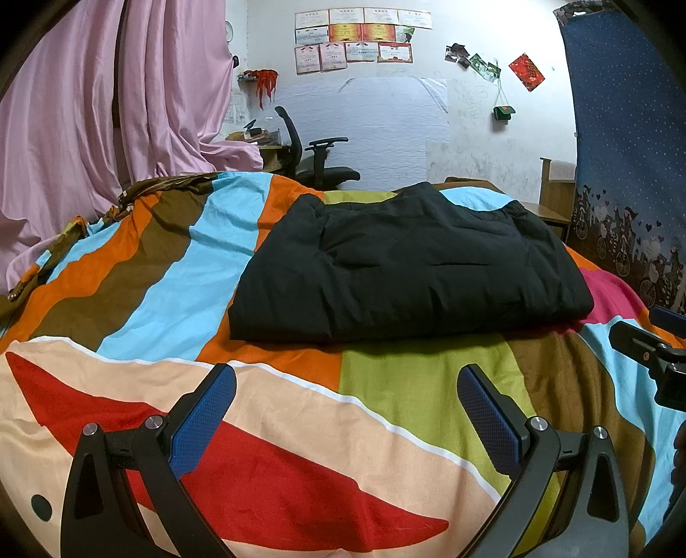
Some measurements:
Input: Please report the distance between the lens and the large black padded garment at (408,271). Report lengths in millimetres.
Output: 278 mm
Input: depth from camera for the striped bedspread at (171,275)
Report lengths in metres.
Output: 0.472 m
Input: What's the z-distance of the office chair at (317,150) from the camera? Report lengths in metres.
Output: 1.436 m
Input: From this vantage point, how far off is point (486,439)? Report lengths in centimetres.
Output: 7.2 cm
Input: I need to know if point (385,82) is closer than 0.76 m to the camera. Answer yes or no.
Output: no
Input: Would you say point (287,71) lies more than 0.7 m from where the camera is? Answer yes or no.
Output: yes
